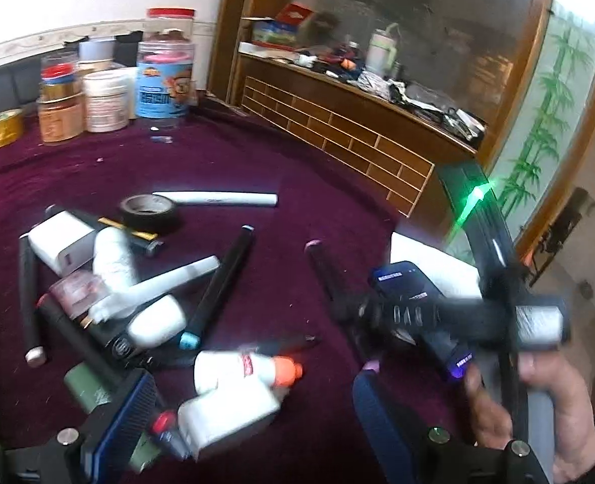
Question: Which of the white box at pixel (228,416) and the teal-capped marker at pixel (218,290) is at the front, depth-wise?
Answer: white box

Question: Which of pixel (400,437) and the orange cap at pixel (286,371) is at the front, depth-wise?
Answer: pixel (400,437)

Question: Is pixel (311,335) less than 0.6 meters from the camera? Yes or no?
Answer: Yes.

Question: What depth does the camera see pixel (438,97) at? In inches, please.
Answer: 35.8

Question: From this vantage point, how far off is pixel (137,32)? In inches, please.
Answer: 48.2

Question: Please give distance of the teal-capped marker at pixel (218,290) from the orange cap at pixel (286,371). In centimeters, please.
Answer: 8.5

